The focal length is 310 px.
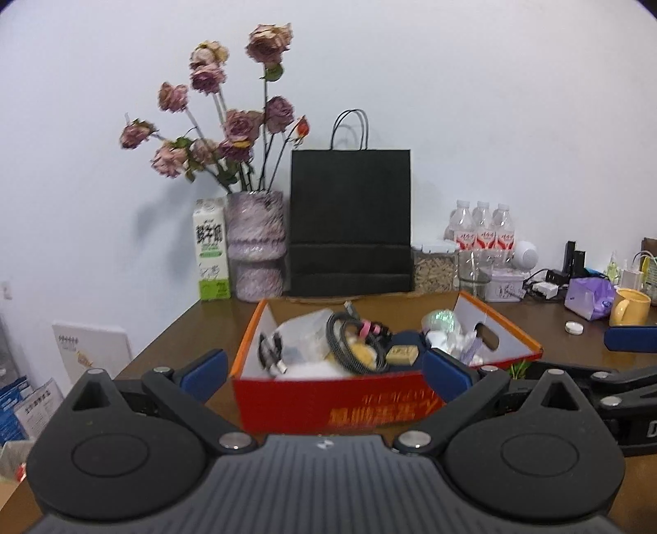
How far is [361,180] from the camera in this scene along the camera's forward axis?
615 millimetres

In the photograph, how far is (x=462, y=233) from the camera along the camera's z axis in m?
0.69

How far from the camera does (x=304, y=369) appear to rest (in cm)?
31.9

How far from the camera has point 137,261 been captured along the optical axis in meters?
0.78

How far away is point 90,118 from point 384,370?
1076 mm

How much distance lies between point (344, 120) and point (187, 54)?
0.50m

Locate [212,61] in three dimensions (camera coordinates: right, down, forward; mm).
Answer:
(-217, -406, 453)

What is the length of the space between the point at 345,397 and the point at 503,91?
870mm

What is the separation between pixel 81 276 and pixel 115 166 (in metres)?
0.39

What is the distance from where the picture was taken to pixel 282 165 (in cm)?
70.7

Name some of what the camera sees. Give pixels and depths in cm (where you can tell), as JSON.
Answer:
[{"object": "coiled dark cable", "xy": [353, 341]}, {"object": "red cardboard box", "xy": [329, 394], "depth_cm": 26.2}, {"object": "black paper bag", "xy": [349, 222], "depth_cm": 63.5}, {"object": "tan eraser-like block", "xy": [403, 354], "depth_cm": 33.4}]

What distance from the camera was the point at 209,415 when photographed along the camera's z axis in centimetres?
6.8

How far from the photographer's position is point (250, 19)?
0.61m

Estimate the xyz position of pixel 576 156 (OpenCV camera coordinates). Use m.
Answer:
(0.782, -0.370, 0.665)

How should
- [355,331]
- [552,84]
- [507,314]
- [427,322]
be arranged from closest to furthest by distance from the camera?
[355,331]
[427,322]
[507,314]
[552,84]

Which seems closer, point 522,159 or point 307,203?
point 307,203

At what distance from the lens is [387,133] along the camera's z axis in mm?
688

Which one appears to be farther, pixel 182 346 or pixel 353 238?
pixel 353 238
